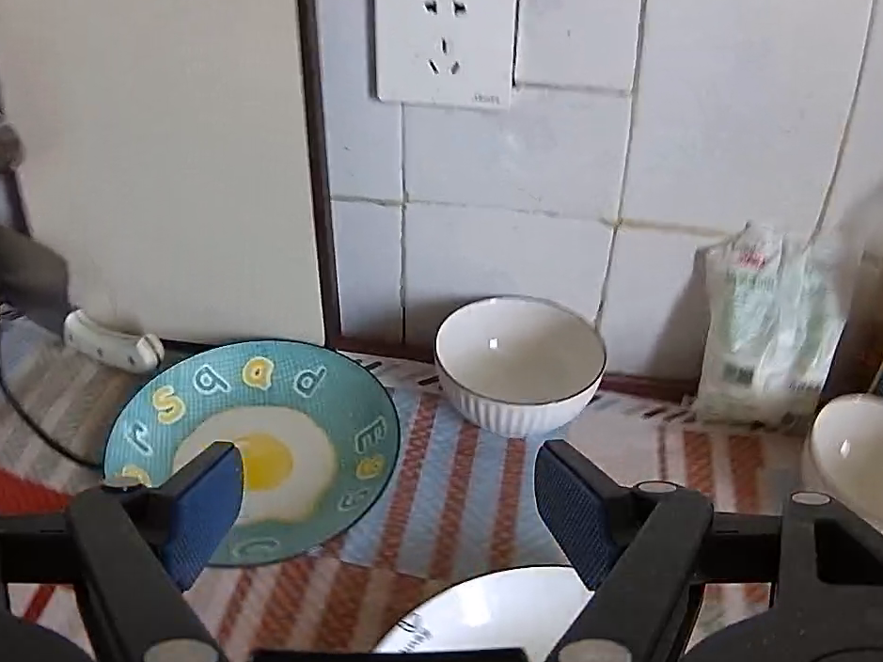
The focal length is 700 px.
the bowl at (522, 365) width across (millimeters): 115
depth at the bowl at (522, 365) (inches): 19.7
